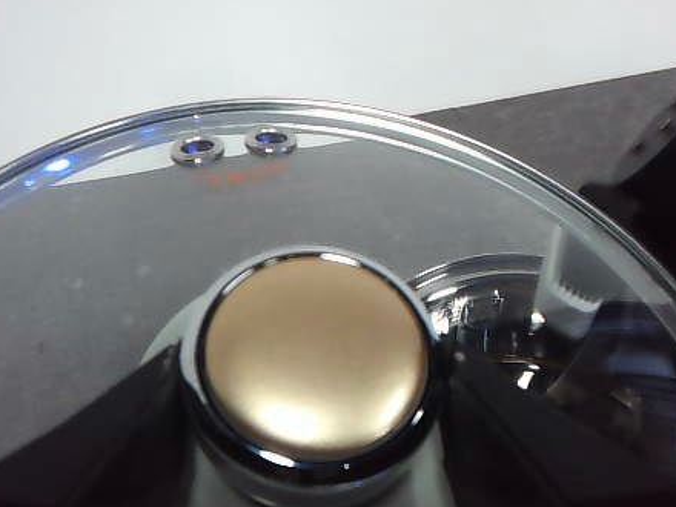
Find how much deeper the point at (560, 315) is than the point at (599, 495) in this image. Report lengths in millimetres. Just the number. 114
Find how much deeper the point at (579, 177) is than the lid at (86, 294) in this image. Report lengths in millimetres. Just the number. 619
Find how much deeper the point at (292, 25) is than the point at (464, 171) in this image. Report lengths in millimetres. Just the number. 610
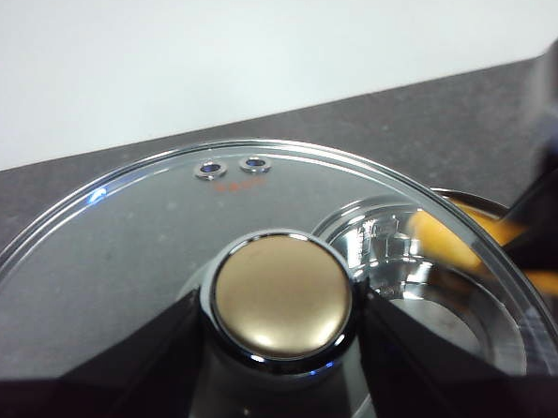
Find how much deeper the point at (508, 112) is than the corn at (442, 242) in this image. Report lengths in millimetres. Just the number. 596
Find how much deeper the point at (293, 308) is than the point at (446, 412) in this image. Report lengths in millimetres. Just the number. 32
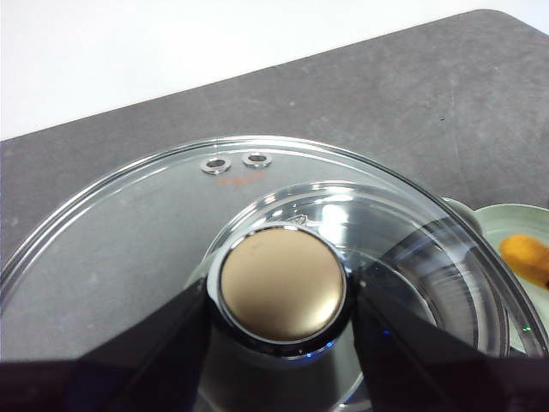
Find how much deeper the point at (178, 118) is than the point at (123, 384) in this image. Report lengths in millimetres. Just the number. 628
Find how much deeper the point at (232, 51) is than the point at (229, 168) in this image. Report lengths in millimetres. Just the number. 545
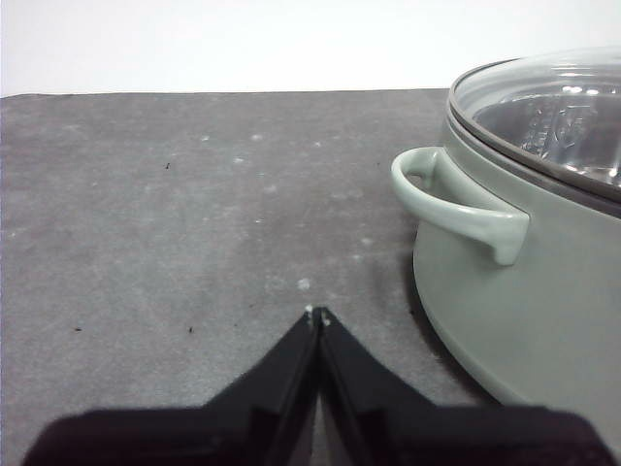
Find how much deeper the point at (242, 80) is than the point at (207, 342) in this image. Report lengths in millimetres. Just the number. 458
